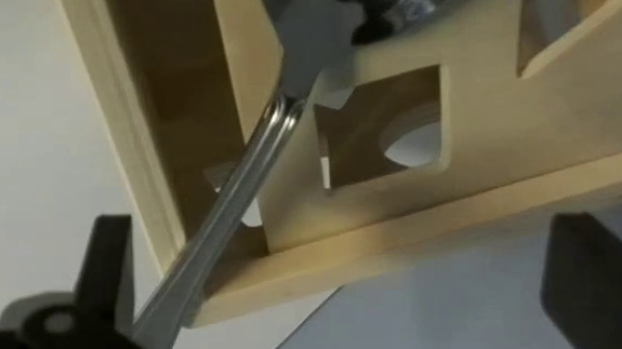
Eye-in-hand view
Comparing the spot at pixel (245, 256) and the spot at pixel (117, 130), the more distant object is the spot at pixel (245, 256).
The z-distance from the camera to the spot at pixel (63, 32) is 30 centimeters.
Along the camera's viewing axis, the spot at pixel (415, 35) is 20 centimeters out.
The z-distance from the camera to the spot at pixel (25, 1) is 29 centimeters.
